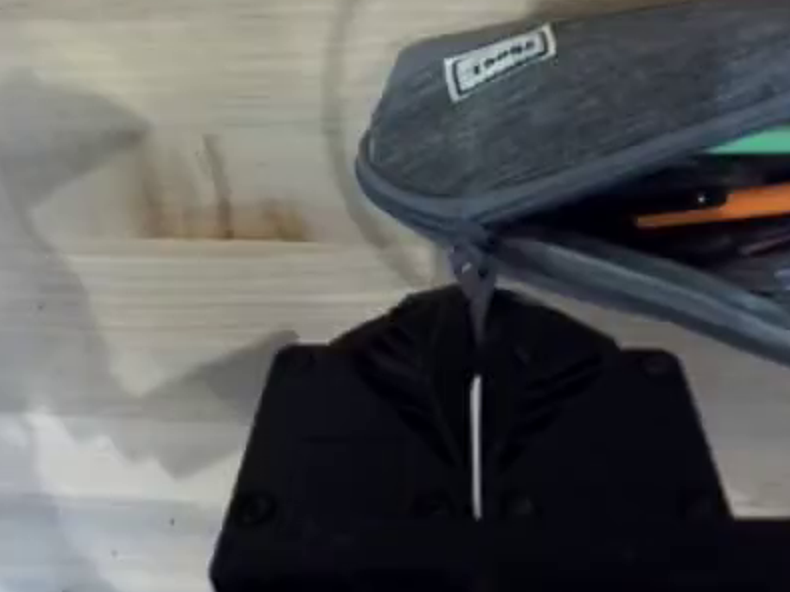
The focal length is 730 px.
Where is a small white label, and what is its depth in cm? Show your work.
Location: (477, 67)
Edge pixels: (446, 82), (553, 33)
Size in the image = sqrt((553 - 446)^2 + (82 - 33)^2) = 118 px
True size ≈ 3.7 cm
Depth = focal length * true size / size in the image = 730 * 3.7 / 118 = 22.9 cm
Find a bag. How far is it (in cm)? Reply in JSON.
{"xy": [545, 119], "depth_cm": 21.9}
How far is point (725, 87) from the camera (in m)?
0.197
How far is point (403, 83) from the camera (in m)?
0.248
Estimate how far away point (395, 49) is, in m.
0.283
